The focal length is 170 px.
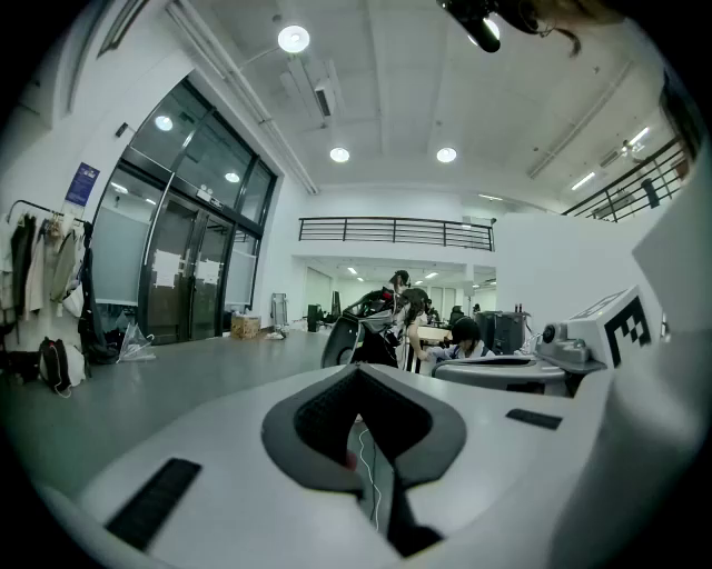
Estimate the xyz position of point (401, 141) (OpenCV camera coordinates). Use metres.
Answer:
(1.402, -4.435, 4.286)

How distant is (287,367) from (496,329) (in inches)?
161.68

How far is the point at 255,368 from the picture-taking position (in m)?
2.05

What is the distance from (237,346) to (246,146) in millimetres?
4605

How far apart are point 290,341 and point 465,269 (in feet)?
16.70

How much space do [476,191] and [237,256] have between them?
7.25 metres

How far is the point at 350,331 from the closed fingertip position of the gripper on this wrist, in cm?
115.6

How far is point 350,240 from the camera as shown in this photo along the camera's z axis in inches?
197.51

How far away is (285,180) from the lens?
14.260 ft

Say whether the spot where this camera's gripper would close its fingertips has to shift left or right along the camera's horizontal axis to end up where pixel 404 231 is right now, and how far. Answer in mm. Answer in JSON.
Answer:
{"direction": "right", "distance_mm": 1427}

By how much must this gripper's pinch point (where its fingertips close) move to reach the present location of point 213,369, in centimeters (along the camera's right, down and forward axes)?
(-190.6, 111.1, 155.3)

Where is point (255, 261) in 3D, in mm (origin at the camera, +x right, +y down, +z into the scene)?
(-2673, -533, 4025)

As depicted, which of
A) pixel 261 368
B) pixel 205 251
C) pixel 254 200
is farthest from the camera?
pixel 254 200

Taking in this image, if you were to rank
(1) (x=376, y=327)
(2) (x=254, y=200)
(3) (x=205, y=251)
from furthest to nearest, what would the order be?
(2) (x=254, y=200) → (3) (x=205, y=251) → (1) (x=376, y=327)

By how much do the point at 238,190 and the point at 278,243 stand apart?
5.811 ft

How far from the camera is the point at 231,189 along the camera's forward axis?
3.02 meters

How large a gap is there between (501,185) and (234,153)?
8031 mm

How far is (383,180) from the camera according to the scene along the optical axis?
4983 millimetres

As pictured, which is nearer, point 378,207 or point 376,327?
point 376,327

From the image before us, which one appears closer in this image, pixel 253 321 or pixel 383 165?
pixel 253 321

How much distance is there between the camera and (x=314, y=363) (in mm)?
2640

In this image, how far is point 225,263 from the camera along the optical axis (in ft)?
10.07

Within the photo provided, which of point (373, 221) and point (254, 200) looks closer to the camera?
point (254, 200)

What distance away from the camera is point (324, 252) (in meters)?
5.00

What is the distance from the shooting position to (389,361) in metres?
1.10

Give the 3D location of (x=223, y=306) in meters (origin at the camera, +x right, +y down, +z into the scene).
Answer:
(-2.868, 0.525, 3.031)

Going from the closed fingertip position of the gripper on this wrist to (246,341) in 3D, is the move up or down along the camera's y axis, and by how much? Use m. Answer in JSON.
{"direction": "down", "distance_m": 1.220}
